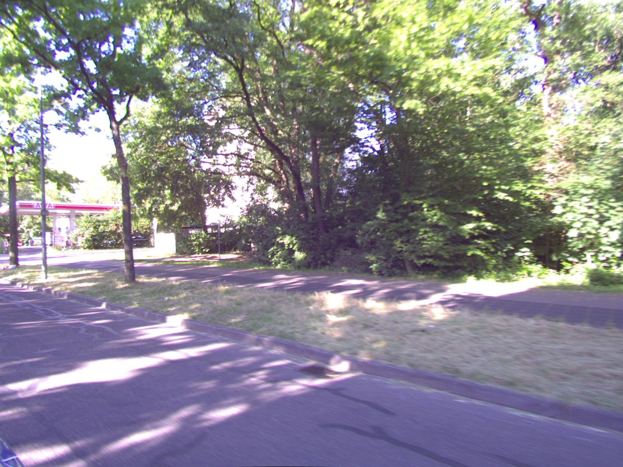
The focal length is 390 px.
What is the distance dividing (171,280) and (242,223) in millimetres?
8397

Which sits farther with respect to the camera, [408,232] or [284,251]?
[284,251]

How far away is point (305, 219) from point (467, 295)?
10.0m

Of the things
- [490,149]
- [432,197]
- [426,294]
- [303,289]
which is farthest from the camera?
[432,197]

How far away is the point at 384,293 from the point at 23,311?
792cm

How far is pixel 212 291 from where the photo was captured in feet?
31.5

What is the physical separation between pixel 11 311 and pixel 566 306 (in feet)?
36.1

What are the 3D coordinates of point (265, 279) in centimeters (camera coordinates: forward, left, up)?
(1194, 143, -137)

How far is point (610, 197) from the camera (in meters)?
11.0

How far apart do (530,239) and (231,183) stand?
75.3 feet

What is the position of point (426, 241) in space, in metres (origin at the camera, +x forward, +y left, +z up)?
(11.62, -3.36, -0.22)

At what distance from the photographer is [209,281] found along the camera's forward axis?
11.7m

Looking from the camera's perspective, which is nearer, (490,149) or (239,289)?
(239,289)

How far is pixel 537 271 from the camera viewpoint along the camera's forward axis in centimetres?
1163

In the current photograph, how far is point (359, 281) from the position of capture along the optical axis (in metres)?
11.0

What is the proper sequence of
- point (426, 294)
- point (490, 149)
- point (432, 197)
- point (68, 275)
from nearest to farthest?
1. point (426, 294)
2. point (490, 149)
3. point (432, 197)
4. point (68, 275)

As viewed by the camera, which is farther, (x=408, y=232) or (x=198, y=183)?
(x=198, y=183)

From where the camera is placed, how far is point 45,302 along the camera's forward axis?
30.7ft

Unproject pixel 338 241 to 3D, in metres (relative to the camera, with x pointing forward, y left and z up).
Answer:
(16.04, -1.08, -0.30)

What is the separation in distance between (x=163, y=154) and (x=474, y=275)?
1751 cm

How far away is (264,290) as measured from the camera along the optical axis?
30.9 ft

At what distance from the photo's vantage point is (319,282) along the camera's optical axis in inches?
436

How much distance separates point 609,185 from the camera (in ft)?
33.2
